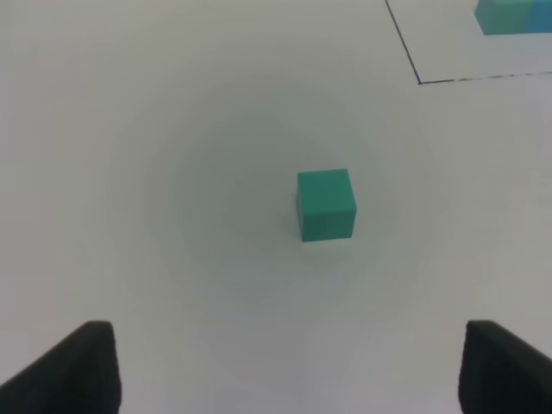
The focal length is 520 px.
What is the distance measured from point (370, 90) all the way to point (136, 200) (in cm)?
25.3

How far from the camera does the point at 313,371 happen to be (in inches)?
14.33

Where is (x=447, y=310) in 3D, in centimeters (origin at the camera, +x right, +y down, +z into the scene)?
(12.7, 7.8, 39.0)

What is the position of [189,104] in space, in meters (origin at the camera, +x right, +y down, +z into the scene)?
(-0.084, -0.098, 0.516)

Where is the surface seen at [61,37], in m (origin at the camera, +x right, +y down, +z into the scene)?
(-0.232, -0.181, 0.576)

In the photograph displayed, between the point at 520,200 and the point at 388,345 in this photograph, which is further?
the point at 520,200

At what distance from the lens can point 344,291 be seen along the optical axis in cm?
39.9

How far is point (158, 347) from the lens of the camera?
37.4cm

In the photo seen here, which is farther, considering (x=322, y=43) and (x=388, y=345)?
(x=322, y=43)

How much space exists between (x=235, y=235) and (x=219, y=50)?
0.234 m

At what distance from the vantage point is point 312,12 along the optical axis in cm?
60.2

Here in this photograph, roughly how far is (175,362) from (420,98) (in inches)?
13.32

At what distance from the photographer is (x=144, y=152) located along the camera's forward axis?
1.579ft

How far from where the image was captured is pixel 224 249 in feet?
1.381

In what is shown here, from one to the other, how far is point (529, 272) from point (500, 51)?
26.7 cm

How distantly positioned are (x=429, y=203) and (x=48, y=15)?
46.7 cm

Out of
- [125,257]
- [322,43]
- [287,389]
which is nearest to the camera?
[287,389]

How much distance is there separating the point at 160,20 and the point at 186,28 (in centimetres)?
3.4

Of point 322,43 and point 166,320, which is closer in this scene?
point 166,320

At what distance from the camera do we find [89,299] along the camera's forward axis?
396mm

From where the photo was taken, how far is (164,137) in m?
0.492

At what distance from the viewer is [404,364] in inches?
14.44

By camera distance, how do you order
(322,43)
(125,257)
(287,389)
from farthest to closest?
(322,43) > (125,257) > (287,389)
